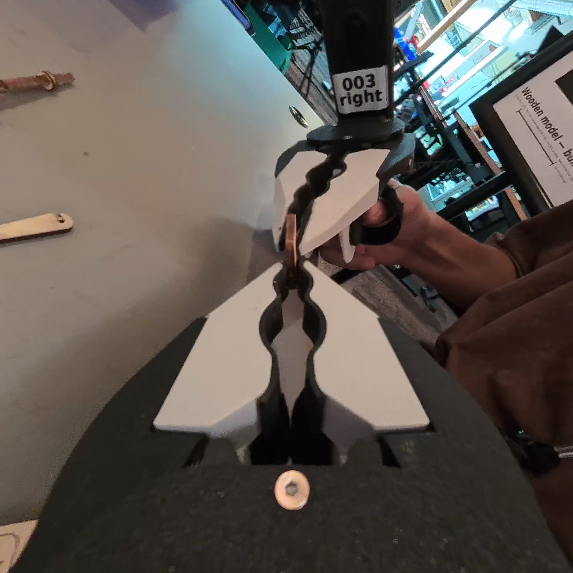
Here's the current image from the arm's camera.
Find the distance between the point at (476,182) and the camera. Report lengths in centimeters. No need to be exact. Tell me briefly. The point at (476,182) lies at roughly 173 centimeters from the camera.
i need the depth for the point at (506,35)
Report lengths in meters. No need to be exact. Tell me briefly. The estimated depth of the point at (506,35) from the camera is 4.25 meters.
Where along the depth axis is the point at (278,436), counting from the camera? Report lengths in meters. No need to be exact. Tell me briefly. The point at (278,436) is at a depth of 0.15 meters.
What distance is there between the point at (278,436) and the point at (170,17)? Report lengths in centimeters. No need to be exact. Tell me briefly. The estimated distance from the point at (170,17) to the point at (278,436) is 37 centimeters.
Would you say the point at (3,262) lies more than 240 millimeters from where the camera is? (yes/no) No
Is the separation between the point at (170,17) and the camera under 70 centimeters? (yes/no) Yes
